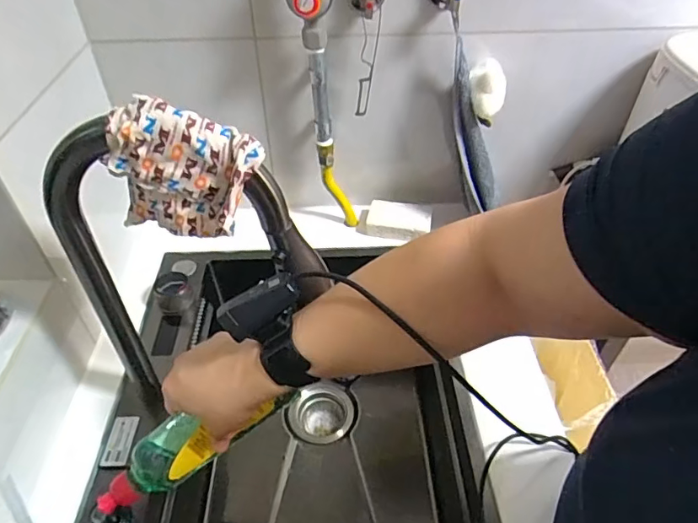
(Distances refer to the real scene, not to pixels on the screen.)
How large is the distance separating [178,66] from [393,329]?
56.4 centimetres

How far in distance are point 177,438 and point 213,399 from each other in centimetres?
12.7

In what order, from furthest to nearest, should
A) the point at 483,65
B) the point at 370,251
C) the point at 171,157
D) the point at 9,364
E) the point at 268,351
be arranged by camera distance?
the point at 370,251, the point at 483,65, the point at 9,364, the point at 268,351, the point at 171,157

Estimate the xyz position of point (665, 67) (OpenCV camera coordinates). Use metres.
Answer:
(0.423, -0.260, 0.663)

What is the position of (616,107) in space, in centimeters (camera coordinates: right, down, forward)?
(44.5, -25.6, 82.5)

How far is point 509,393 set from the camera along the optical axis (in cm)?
68.3

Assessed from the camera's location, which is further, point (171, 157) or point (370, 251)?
point (370, 251)

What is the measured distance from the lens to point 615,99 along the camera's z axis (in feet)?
2.671

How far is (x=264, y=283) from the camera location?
44.0cm

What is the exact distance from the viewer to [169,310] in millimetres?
738

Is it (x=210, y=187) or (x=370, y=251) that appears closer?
(x=210, y=187)

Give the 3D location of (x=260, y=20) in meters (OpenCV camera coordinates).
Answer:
(-0.123, -0.336, 0.694)

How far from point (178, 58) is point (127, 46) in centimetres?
7.0

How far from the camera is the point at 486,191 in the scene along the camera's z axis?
780mm

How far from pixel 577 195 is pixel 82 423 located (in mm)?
598

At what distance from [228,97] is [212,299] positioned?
32.2cm

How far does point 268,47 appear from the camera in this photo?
714mm

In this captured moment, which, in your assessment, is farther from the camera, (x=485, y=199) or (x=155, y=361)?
(x=485, y=199)

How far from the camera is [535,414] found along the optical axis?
2.215 feet

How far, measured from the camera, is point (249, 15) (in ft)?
2.269

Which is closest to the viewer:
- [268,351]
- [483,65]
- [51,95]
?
[268,351]

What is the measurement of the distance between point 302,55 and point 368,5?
0.389 feet

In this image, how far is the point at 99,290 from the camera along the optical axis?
0.503 m
